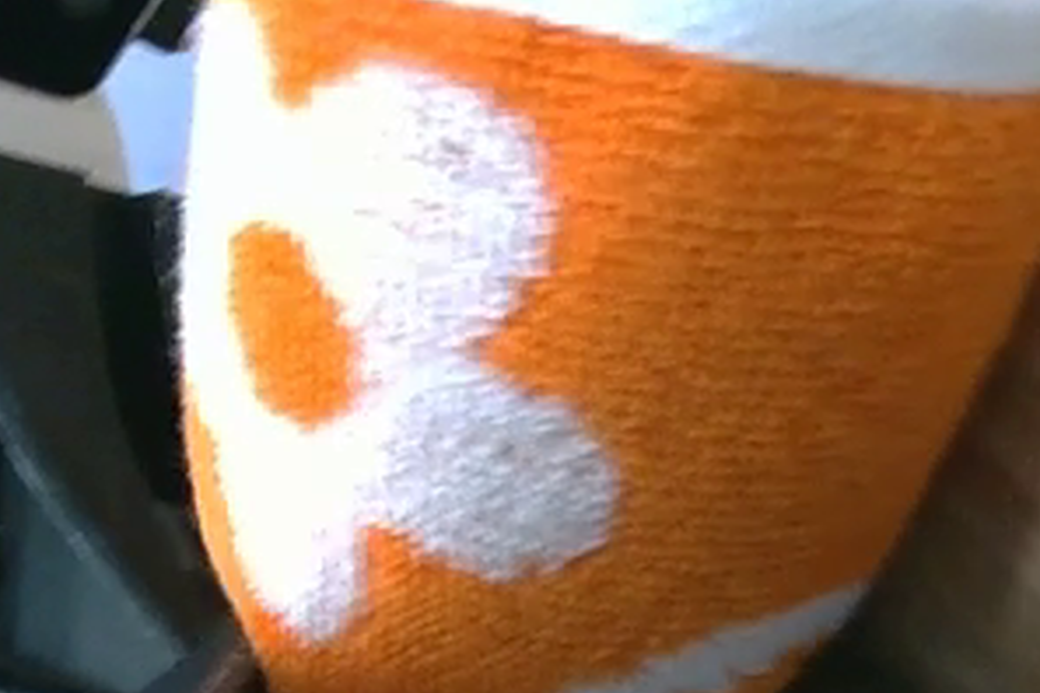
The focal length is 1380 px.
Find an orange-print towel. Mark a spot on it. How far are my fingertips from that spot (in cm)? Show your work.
Where the fingertips would meet: at (515, 665), depth: about 14.9 cm
Orange-print towel: at (642, 159), depth: about 8.5 cm
Ahead = object depth - fingertip depth = 8.5 - 14.9 = -6.4 cm
Right of the fingertips: about 0.9 cm
Down from the fingertips: about -3.9 cm
Straight-line distance = sqrt(ahead^2 + right^2 + down^2) = sqrt((-6.4)^2 + 0.9^2 + (-3.9)^2) = 7.5 cm
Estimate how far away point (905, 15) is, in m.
0.081
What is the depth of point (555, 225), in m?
0.088
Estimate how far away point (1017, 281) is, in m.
0.098
